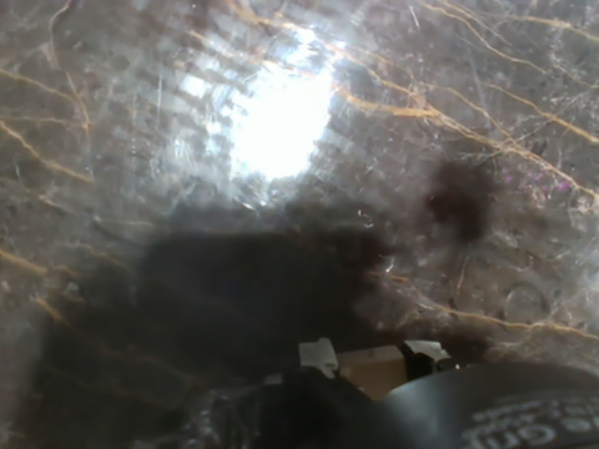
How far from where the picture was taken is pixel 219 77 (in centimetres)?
22.5

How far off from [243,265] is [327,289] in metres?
0.04

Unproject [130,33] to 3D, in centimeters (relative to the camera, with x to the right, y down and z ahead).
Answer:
(-6.6, -7.5, 22.0)

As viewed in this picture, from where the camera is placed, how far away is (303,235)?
0.23 m

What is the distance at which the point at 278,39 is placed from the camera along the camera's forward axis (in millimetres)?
226

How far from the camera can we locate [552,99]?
9.45 inches

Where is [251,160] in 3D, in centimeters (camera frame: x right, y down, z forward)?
(-2.0, -2.6, 22.9)

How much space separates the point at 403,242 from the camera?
239mm

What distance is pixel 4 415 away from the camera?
0.745 feet

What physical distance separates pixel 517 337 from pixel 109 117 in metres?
0.19

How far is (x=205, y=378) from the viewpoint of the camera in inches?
9.23

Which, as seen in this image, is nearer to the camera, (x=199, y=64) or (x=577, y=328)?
(x=199, y=64)

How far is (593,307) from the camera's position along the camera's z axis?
0.819ft

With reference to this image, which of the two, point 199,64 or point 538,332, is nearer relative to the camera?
point 199,64

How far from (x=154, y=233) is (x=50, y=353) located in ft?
0.21

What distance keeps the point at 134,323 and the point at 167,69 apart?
0.341 ft

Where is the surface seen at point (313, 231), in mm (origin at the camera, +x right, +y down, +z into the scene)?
(6, 3, 234)

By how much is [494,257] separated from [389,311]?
0.163ft

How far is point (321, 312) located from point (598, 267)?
0.12 metres

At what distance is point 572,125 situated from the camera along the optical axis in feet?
0.79
